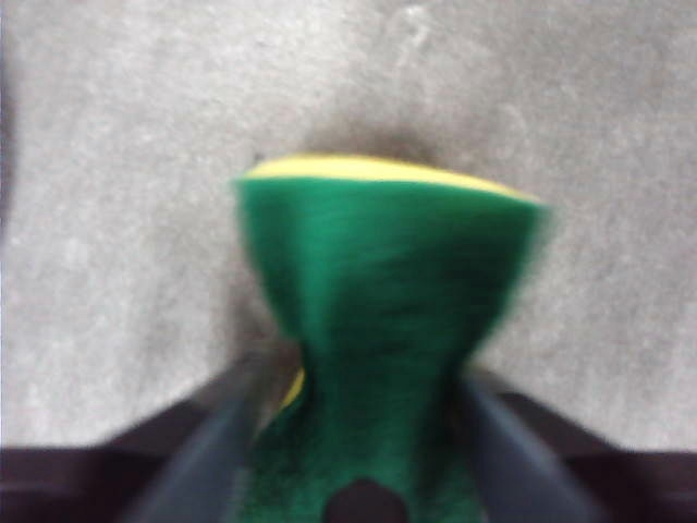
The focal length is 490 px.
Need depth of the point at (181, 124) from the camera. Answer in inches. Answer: It's about 5.3 in away.
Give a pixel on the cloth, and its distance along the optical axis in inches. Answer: (387, 328), 4.5 in
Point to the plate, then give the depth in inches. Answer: I can't find the plate in this picture.
